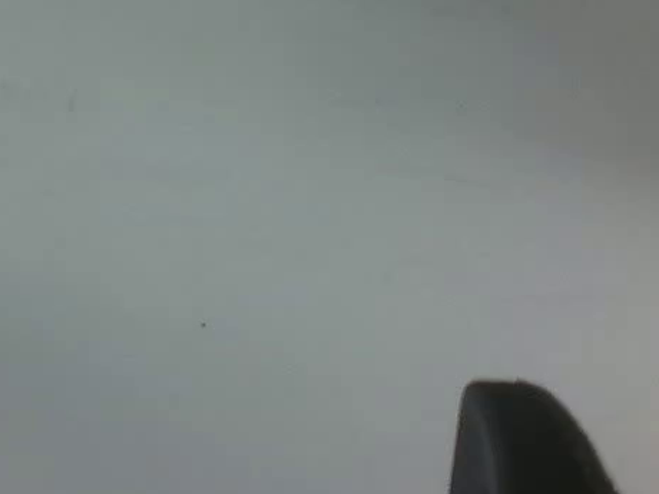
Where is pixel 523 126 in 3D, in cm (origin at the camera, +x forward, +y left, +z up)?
(31.1, -4.5, 2.8)

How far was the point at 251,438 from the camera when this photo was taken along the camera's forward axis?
0.762 feet

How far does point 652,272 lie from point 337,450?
0.10m

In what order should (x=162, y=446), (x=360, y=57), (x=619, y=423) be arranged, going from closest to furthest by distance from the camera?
(x=162, y=446)
(x=619, y=423)
(x=360, y=57)

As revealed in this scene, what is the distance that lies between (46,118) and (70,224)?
0.089ft

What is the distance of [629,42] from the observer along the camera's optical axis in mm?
347

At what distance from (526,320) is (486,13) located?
0.10m

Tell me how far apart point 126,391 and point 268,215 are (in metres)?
0.05

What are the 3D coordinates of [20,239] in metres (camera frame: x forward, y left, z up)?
(0.239, 0.058, 0.001)

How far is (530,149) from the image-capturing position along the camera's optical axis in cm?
30.7

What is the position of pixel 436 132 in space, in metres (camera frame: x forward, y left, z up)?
(0.299, -0.024, 0.026)

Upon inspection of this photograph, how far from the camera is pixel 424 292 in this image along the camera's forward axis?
0.27 meters

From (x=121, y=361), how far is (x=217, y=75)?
8.0cm

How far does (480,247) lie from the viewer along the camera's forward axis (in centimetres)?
28.2

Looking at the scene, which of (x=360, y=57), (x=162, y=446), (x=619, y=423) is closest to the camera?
(x=162, y=446)

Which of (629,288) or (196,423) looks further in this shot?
(629,288)

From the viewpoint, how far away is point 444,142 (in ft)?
0.98

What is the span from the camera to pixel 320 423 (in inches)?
9.44

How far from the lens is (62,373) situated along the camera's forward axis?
225 mm

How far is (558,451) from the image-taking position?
0.345 feet

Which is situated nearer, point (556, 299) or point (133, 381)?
point (133, 381)

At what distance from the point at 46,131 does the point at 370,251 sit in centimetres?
7.1

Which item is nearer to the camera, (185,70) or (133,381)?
(133,381)
